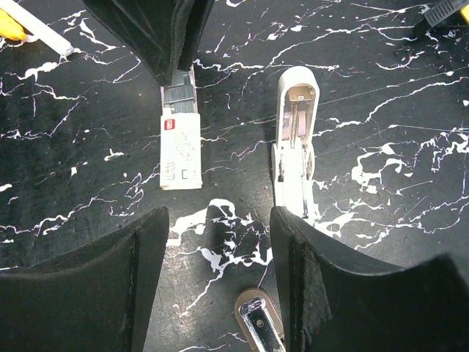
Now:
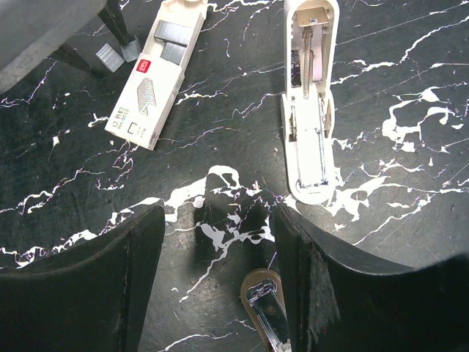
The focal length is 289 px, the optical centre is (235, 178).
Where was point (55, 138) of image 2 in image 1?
[73, 168]
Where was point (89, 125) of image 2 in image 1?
[105, 159]
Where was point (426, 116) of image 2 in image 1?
[385, 165]
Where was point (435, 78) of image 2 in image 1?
[392, 136]
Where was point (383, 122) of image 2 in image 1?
[352, 169]
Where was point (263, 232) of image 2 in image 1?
[254, 256]
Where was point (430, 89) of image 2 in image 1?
[388, 144]
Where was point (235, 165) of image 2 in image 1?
[232, 199]
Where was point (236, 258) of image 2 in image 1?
[230, 278]
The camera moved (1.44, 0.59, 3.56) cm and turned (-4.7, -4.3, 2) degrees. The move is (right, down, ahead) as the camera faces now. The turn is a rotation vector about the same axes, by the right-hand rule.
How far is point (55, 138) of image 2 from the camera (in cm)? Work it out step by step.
Match in image 1: (73, 168)
Lens distortion: small
Without the rotation = (73, 168) rotated by (4.7, 4.3, -2) degrees = (99, 150)
Shift in x = 99 - 55 = 44 px
Pixels from centre = 99 - 235 = -136 px
Depth = (focal length · move right - pixels from centre · move ahead) / shift = (289 · 1.44 - (-136) · 3.56) / 44 = (416.16 - (-484.16)) / 44 = 900.32 / 44 = 20.5 cm
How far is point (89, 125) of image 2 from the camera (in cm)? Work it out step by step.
Match in image 1: (105, 159)
Lens distortion: small
Without the rotation = (105, 159) rotated by (4.7, 4.3, -2) degrees = (128, 140)
Shift in x = 128 - 89 = 39 px
Pixels from centre = 128 - 235 = -107 px
Depth = (focal length · move right - pixels from centre · move ahead) / shift = (289 · 1.44 - (-107) · 3.56) / 39 = (416.16 - (-380.92)) / 39 = 797.08 / 39 = 20.4 cm
